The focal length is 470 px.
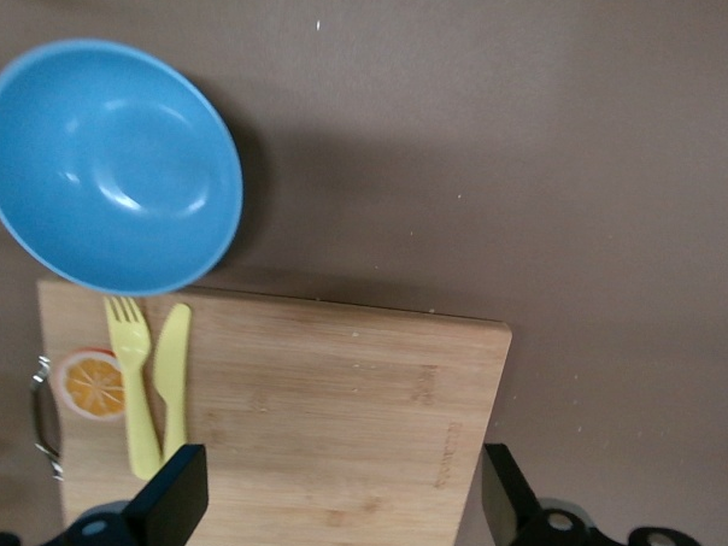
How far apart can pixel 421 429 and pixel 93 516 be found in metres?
0.29

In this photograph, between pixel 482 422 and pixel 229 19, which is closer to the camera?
pixel 229 19

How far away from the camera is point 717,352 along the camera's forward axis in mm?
369

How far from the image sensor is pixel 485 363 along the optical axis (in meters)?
0.35

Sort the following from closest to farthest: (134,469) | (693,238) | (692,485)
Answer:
(693,238)
(134,469)
(692,485)

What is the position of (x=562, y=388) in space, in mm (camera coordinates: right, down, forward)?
(161, 94, 374)

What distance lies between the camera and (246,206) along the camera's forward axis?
31.2 cm

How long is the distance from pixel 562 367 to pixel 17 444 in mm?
433

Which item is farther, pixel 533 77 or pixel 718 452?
pixel 718 452

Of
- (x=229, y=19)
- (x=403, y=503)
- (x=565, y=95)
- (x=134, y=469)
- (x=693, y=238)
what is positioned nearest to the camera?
(x=229, y=19)

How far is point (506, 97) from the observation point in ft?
0.97

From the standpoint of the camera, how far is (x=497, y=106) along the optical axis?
11.67 inches

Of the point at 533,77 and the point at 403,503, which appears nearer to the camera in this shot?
the point at 533,77

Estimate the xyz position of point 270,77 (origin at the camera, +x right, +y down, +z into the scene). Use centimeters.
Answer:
(-5.6, -11.8, 28.5)

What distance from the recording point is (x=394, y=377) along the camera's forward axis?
0.35 m

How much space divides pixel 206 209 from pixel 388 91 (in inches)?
5.28

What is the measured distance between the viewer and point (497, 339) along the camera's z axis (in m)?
0.34

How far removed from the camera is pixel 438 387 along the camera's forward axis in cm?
35.2

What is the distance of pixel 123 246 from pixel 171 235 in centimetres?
3.0

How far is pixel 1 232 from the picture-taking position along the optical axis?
0.31 metres

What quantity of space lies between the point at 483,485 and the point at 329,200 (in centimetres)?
21.2

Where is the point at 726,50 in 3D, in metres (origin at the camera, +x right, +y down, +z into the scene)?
(0.230, -0.142, 0.291)

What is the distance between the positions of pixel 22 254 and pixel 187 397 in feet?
0.48
